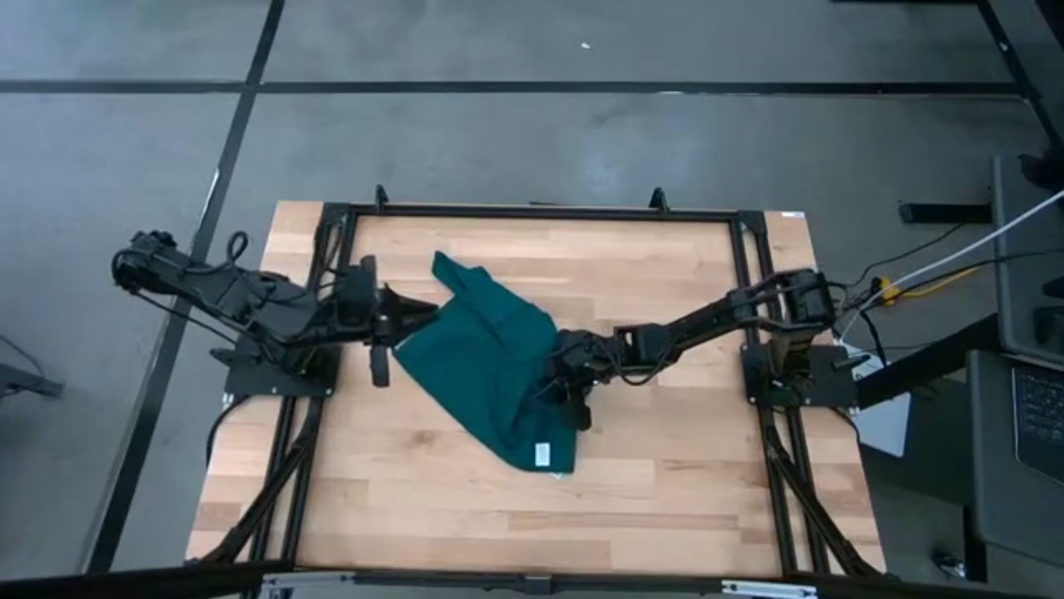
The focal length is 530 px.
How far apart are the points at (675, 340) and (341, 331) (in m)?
0.477
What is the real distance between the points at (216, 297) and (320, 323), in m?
0.128
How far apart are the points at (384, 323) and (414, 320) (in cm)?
4.0
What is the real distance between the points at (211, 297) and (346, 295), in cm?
17.3
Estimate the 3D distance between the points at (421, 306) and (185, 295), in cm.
39.2
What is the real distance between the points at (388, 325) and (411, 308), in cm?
5.2
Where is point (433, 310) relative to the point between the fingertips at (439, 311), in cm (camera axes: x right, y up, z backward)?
-1.0, 0.2, -0.2
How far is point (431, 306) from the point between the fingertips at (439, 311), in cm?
1.4
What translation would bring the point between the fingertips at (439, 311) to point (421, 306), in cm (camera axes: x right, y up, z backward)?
-2.3, 0.7, 0.9
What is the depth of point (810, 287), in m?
0.690
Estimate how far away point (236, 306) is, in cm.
64.0
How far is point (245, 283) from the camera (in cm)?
65.1
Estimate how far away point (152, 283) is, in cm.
77.5
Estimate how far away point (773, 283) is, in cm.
74.3
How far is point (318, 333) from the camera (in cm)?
66.9
